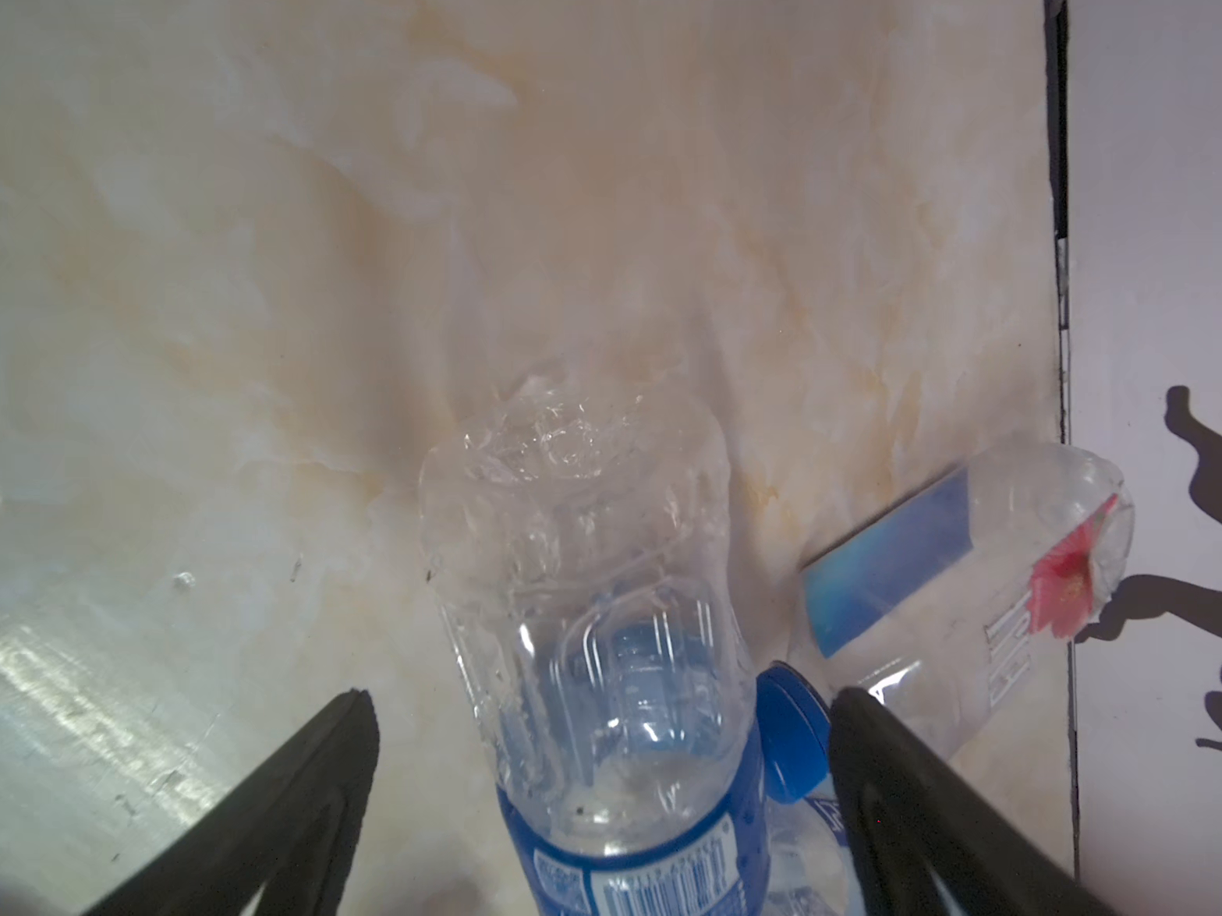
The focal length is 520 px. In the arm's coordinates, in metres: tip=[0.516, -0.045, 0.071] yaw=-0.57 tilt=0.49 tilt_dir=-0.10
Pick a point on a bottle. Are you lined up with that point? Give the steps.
Bottle: at (664, 787)
Where the gripper would land: (504, 578)
Gap right in the picture ≈ 0.013 m
Gap up in the picture ≈ -0.017 m
Picture right, in the arm's axes = (cos(yaw), sin(yaw)) = (cos(-0.57), sin(-0.57)) = (0.842, -0.540)
Picture up, in the arm's axes = (-sin(yaw), cos(yaw)) = (0.540, 0.842)
Move = gap right × picture right + gap up × picture up = 0.013 × (0.842, -0.540) + (-0.017) × (0.540, 0.842) = (0.002, -0.021) m
Goal = tip + move = (0.516, -0.045) + (0.002, -0.021) = (0.518, -0.066) m
Distance to move = √(0.002² + (-0.021)²) = 0.021 m
Lined up (within 0.02 m)? 0.021 ≥ 0.02, so no
